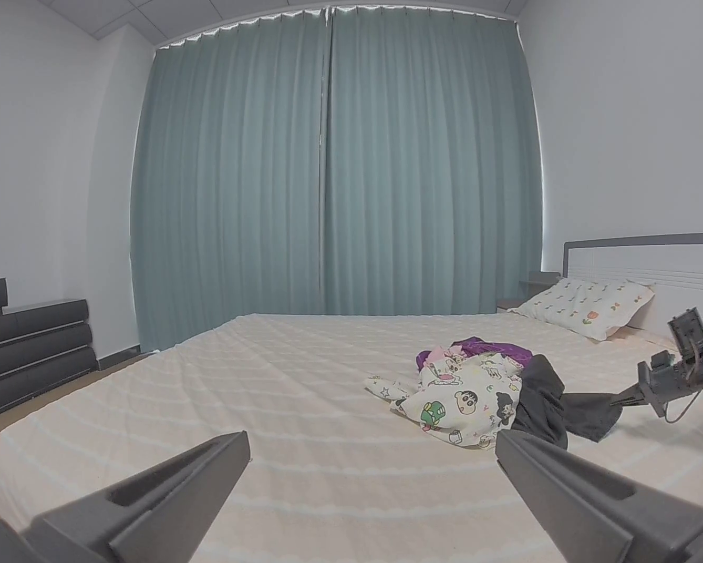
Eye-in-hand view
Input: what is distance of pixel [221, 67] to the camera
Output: 1.850 m.
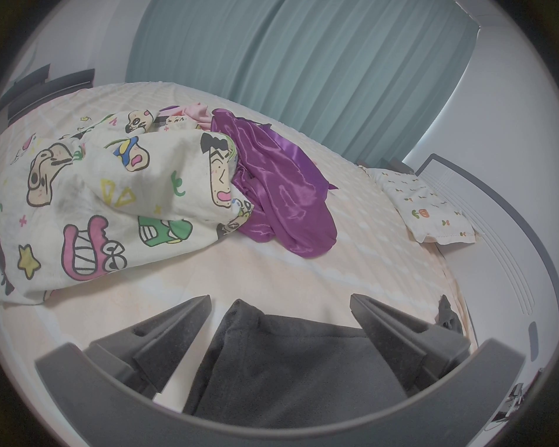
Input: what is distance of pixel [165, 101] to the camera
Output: 0.350 m.
